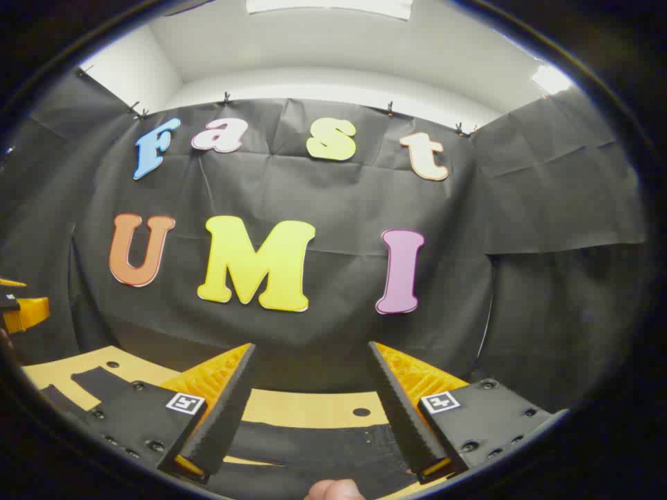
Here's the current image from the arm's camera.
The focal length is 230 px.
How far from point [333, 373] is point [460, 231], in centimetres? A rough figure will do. 75
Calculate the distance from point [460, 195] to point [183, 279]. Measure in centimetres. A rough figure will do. 109
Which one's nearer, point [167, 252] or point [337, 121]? point [167, 252]
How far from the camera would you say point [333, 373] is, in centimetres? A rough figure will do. 62
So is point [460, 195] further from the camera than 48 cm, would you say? yes
